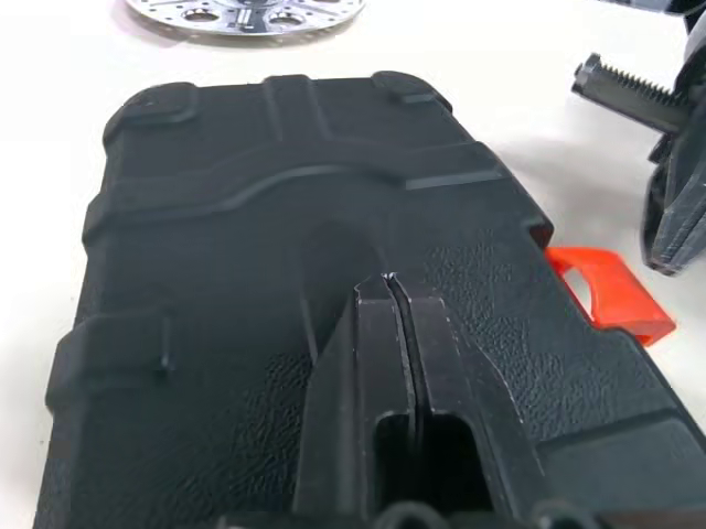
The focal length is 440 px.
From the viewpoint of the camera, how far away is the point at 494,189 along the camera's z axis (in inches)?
5.44

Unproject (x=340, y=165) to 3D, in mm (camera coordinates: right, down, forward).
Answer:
(-4, -33, 141)

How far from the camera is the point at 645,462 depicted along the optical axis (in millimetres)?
83

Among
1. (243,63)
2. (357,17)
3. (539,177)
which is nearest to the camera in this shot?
(539,177)

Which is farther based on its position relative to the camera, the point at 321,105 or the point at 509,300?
the point at 321,105

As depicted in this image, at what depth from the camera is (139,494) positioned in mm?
79

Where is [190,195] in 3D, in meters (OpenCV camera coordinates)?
(-0.048, -0.021, 0.128)

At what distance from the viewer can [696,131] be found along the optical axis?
14.7 centimetres

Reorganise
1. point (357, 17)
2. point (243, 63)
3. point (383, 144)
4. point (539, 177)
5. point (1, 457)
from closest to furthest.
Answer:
point (1, 457) → point (383, 144) → point (539, 177) → point (243, 63) → point (357, 17)

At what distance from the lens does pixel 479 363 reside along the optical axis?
6.7cm

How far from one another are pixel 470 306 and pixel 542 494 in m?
0.06

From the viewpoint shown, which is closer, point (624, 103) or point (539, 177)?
point (624, 103)

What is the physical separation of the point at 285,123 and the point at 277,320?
0.08 meters

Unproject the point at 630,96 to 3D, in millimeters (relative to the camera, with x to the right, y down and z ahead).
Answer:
(112, -69, 172)

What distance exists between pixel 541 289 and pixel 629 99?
0.11 meters

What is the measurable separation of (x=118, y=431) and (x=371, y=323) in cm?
5.7

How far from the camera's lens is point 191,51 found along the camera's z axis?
0.28m

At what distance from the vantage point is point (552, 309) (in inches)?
4.29

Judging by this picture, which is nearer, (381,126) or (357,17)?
(381,126)

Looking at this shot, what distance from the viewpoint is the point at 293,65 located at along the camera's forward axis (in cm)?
28.3

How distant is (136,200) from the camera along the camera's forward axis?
0.411 feet

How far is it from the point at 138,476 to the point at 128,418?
0.01 meters

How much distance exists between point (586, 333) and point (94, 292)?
122 mm
